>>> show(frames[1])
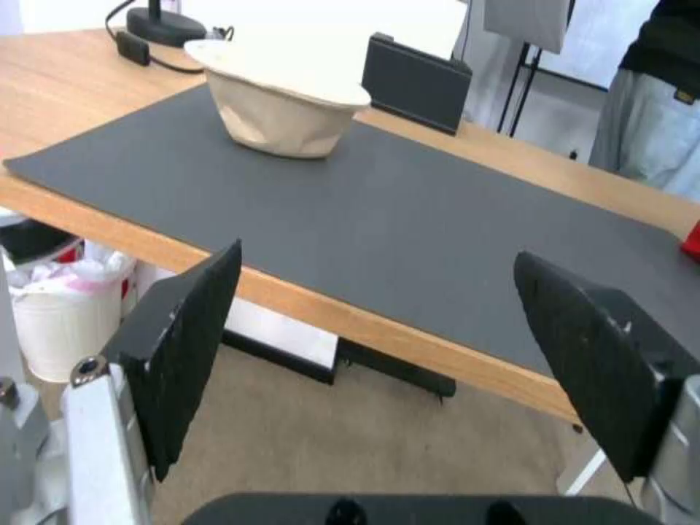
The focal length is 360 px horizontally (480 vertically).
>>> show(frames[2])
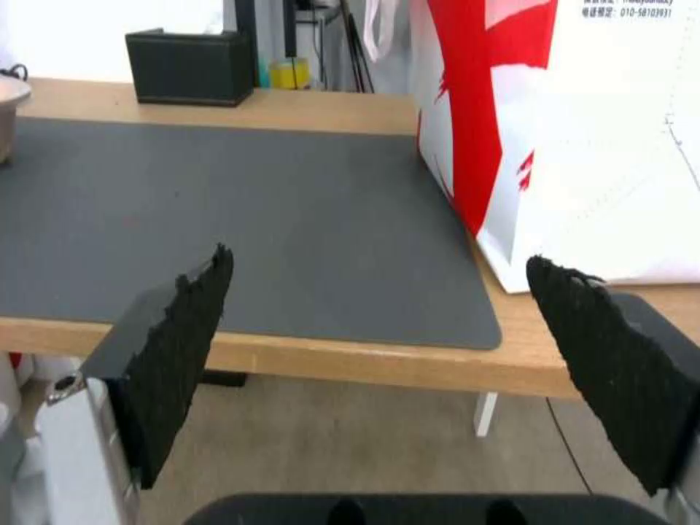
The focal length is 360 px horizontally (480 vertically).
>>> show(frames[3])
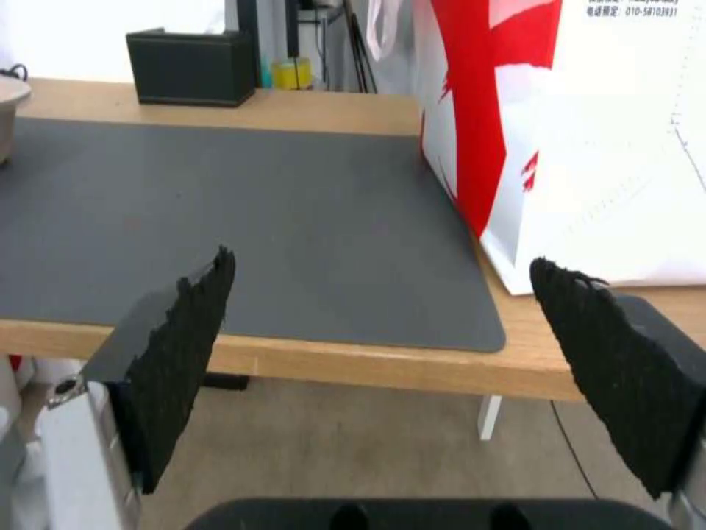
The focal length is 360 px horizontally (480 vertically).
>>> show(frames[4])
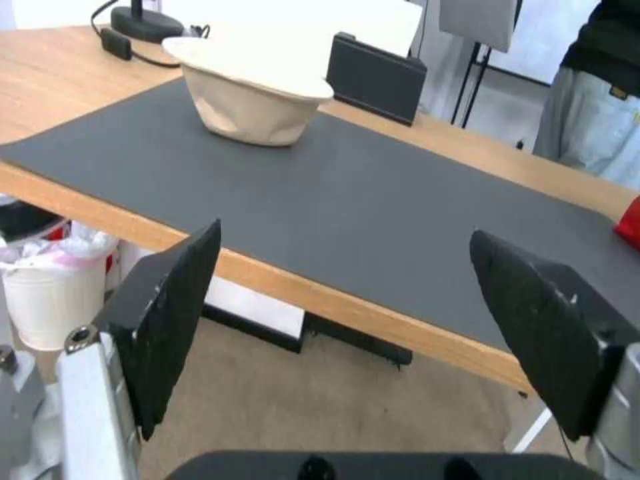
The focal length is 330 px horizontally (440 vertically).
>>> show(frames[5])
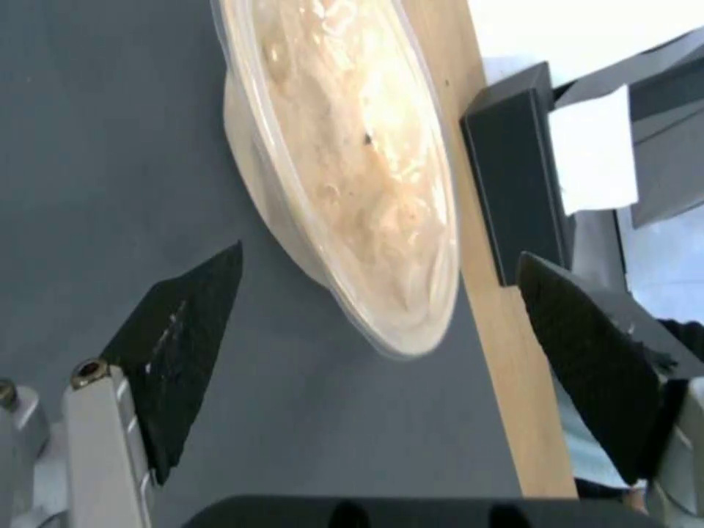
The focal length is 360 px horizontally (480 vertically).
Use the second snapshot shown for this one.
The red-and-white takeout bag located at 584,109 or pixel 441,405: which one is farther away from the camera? pixel 441,405
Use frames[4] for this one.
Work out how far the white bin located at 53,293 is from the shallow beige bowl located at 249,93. approximately 0.860 meters
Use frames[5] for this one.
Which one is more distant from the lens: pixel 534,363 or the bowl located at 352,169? pixel 534,363
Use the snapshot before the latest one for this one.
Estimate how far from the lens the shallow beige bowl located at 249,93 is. approximately 0.372 meters
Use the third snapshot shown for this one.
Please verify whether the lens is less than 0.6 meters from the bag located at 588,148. yes
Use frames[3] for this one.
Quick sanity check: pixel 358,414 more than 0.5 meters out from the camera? yes
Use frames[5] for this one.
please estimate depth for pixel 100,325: approximately 0.154 meters
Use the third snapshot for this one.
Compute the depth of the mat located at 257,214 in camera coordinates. approximately 0.405 meters
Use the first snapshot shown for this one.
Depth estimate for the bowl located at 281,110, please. approximately 0.380 meters
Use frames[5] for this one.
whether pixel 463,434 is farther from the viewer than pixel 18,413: yes
